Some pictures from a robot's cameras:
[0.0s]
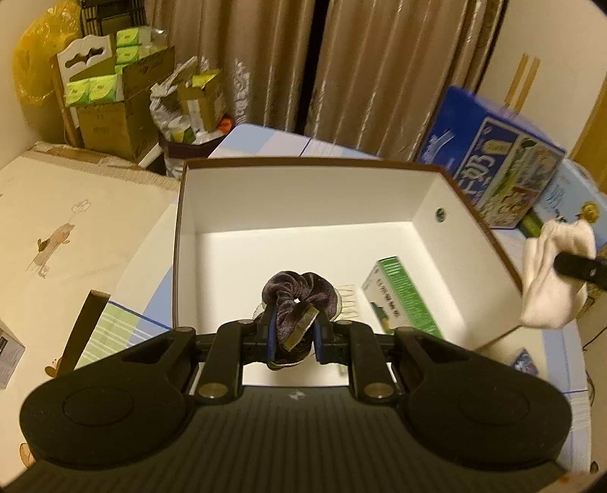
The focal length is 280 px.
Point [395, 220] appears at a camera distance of 436 millimeters.
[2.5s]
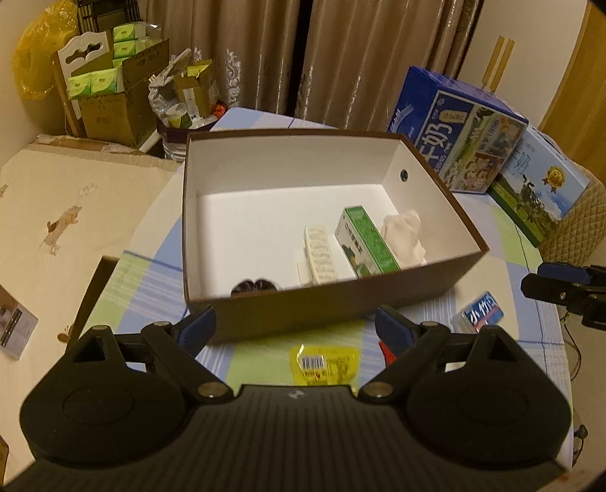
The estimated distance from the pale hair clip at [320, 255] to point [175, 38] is 1694 millimeters.
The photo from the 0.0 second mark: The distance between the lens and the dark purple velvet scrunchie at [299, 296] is 149 millimeters.
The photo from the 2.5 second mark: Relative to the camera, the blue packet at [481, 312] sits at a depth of 337 millimeters.
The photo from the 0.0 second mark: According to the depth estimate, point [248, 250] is 361 millimeters from the camera.
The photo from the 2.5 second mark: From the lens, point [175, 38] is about 1250 millimeters away.
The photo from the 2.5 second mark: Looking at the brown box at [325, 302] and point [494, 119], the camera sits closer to the brown box at [325, 302].
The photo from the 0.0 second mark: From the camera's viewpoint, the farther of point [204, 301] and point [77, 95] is point [77, 95].
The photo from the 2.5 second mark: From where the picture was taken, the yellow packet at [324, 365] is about 293 millimeters away.
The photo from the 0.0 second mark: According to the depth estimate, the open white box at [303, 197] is 356 millimeters from the camera.
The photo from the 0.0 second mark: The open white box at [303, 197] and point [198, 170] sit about 136 millimeters from each other.
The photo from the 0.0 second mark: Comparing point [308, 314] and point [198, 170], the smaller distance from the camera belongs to point [308, 314].
